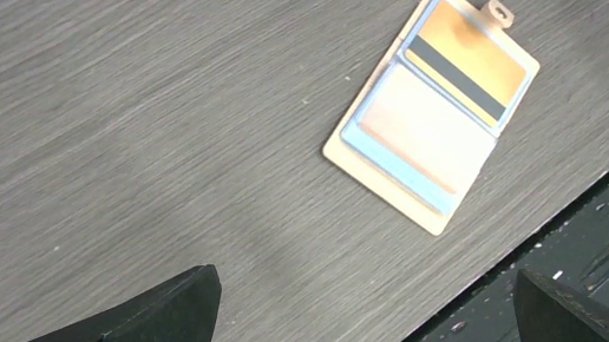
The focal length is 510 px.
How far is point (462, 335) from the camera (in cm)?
37.3
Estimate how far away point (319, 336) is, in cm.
34.1
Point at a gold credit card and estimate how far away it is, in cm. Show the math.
Position in the image: (456, 54)
Edge pixels: (422, 26), (514, 101)
Span in the image = √((514 - 422)² + (101 - 26)²) = 119 px
Actual span ≈ 8.7 cm
Distance = focal length × actual span / span in the image = 510 × 8.7 / 119 = 37.3 cm
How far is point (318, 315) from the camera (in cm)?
34.1
